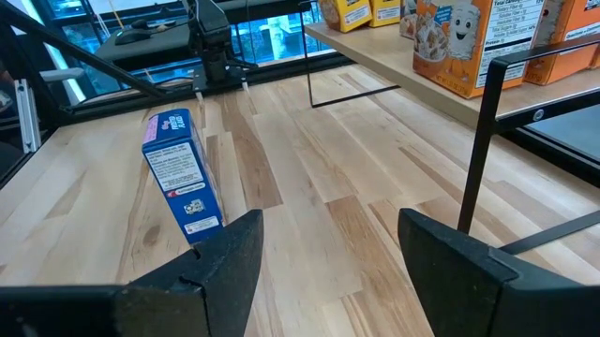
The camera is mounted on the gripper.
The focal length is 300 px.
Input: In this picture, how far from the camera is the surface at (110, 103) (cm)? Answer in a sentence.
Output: By my estimate, the surface at (110, 103) is 69.5 cm from the camera.
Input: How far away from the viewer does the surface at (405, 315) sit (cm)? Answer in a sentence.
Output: From the lens, the surface at (405, 315) is about 23.5 cm away.
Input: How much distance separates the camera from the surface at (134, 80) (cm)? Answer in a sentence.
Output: The estimated depth of the surface at (134, 80) from the camera is 66.3 cm.
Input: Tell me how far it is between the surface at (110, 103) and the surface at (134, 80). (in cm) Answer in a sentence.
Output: The vector from the surface at (110, 103) to the surface at (134, 80) has a length of 9.3 cm.
